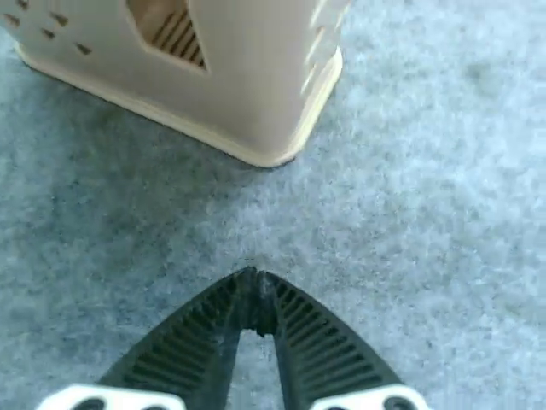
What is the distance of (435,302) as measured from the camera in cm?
14.6

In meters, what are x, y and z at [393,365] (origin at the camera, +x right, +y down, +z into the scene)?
(0.041, 0.058, 0.140)

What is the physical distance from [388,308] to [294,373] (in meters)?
0.072

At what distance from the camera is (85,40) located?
12.6cm

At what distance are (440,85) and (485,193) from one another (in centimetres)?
5.2

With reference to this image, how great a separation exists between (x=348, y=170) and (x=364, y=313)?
0.058 m

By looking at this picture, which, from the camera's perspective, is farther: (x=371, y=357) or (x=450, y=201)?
(x=450, y=201)

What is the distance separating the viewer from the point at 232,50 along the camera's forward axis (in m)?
0.096

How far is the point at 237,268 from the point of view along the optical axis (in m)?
0.151

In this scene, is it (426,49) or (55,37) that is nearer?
(55,37)

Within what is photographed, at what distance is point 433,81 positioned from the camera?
0.174 meters

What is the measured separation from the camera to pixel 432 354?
14.1 cm

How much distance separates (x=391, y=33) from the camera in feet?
0.595

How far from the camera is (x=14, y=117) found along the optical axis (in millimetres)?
170

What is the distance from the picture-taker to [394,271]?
15.0 centimetres

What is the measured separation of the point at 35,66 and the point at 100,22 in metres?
0.083

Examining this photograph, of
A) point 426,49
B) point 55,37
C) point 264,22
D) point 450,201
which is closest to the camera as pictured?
point 264,22

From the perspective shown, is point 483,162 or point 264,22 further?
point 483,162

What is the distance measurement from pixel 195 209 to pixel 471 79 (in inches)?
5.33

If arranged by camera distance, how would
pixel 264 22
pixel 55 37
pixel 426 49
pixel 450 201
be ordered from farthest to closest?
pixel 426 49 → pixel 450 201 → pixel 55 37 → pixel 264 22

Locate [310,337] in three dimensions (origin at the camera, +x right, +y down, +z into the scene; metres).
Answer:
(0.007, 0.032, 0.094)

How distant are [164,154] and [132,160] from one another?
0.013 meters

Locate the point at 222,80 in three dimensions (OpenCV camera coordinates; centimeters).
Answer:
(-1.8, -3.6, 11.3)
